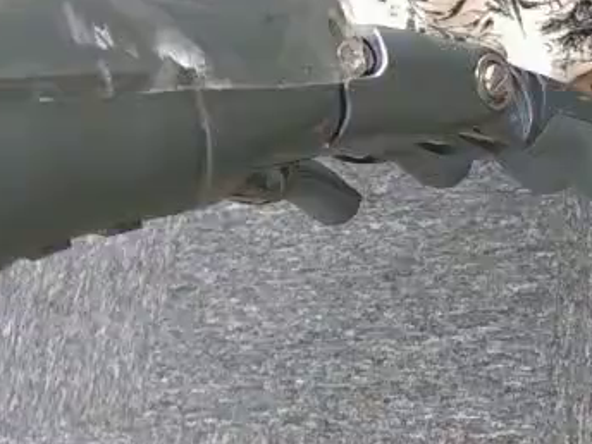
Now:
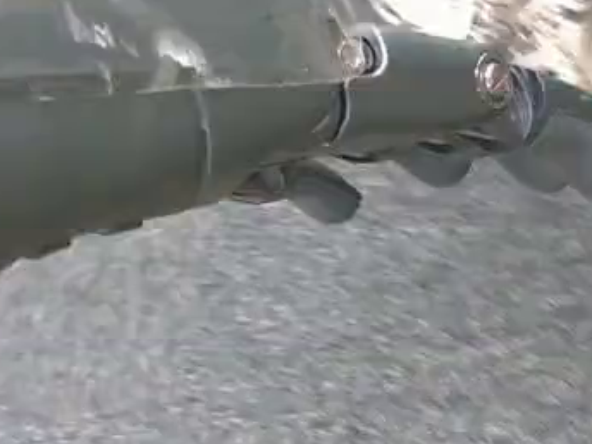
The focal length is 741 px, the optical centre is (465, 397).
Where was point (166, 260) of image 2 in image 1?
[132, 267]
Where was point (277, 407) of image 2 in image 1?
[250, 405]
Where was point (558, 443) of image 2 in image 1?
[525, 425]
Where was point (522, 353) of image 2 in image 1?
[486, 340]
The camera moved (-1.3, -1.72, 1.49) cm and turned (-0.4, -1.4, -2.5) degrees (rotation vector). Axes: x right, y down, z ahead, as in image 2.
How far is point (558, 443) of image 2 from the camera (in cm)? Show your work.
Match in image 1: (525, 425)
Lens distortion: small
With the camera's turn undone = (525, 425) rotated by (0.4, 1.4, 2.5) degrees = (542, 423)
Shift in y = 423 - 443 = -20 px
Pixels from centre = 423 - 397 = 26 px
Depth = (focal length * move down - pixels from centre * move ahead) / shift = (741 * (-1.72) - 26 * 1.49) / (-20) = (-1274.52 - 38.74) / (-20) = -1313.26 / (-20) = 65.7 cm
